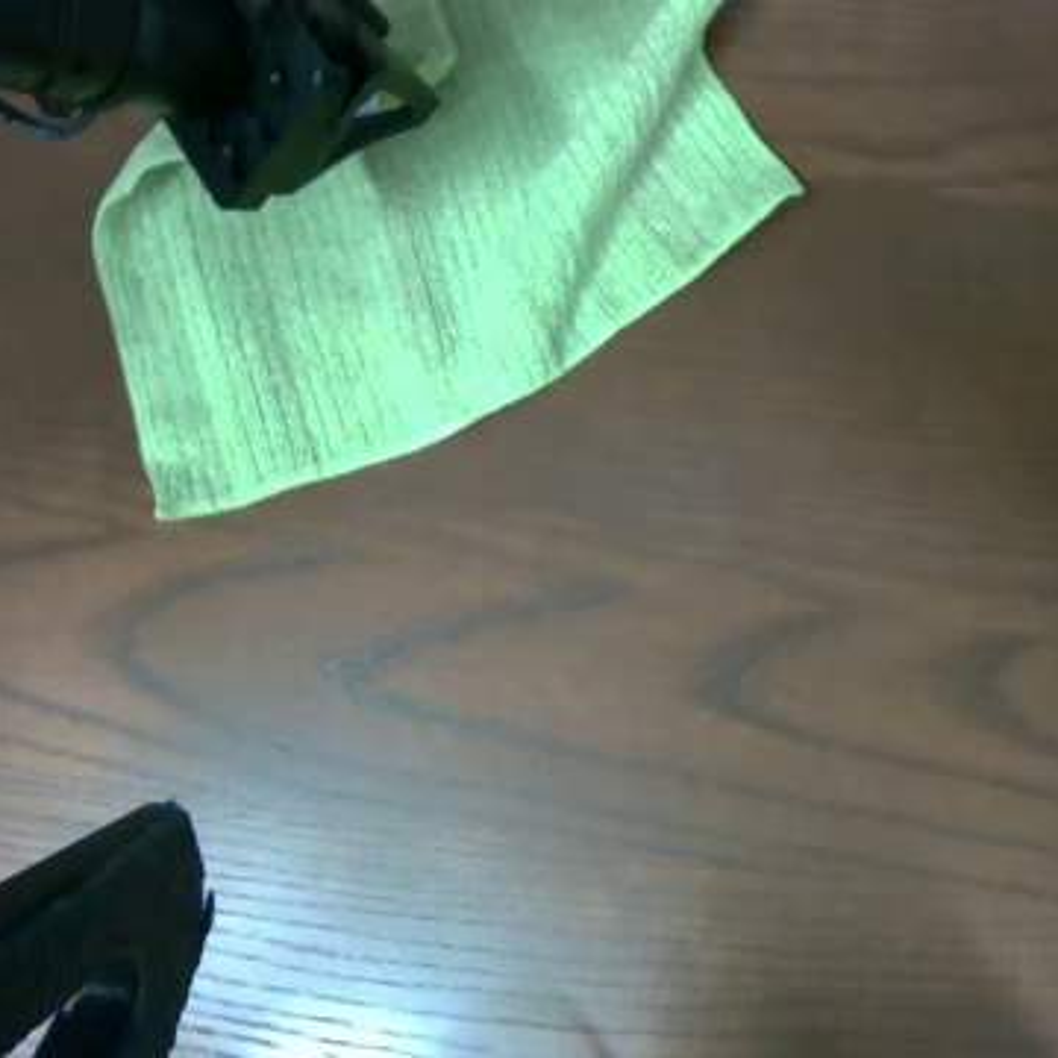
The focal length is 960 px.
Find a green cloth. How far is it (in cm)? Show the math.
Position in the image: (336, 321)
Endpoints: (123, 362), (724, 93)
Apparent size = √((724 - 123)² + (362 - 93)²) = 658 px
Physical size ≈ 27.6 cm
Depth = focal length · physical size / apparent size = 960 · 27.6 / 658 = 40.3 cm
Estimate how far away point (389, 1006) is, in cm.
34.3
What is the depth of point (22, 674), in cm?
37.1
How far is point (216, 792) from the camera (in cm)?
36.0
